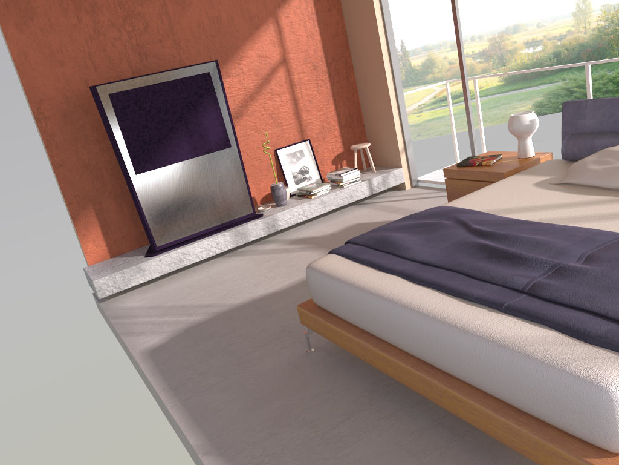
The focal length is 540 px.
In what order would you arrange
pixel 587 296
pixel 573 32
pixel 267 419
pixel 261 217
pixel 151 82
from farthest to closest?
pixel 573 32
pixel 261 217
pixel 151 82
pixel 267 419
pixel 587 296

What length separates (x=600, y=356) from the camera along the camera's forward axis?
1.67 meters

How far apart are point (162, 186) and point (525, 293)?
12.1ft

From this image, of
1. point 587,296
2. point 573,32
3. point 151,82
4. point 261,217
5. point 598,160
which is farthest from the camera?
point 573,32

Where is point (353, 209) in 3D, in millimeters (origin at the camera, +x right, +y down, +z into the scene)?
(490, -253, 5995)

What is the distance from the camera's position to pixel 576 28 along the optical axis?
67.2ft

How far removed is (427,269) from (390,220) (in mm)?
2814

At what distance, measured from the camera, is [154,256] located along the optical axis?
4.98m

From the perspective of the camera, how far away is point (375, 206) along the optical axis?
5918 mm

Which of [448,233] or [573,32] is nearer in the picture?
[448,233]

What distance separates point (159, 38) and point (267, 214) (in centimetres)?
200

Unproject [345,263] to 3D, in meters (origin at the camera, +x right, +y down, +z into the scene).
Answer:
(0.19, 0.17, 2.90)

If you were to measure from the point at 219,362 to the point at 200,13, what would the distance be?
144 inches

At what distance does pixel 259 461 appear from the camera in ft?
7.89

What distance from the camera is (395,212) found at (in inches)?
219

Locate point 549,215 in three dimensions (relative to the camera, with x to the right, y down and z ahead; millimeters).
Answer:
(1292, -90, 2889)

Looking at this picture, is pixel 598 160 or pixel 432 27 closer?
pixel 598 160

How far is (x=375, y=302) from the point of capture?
2.46 m

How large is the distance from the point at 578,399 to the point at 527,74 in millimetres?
22207

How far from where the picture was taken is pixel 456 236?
2804 millimetres

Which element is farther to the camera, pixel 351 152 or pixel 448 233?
pixel 351 152

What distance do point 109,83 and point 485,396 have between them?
13.4 feet

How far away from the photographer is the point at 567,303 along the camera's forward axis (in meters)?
1.95
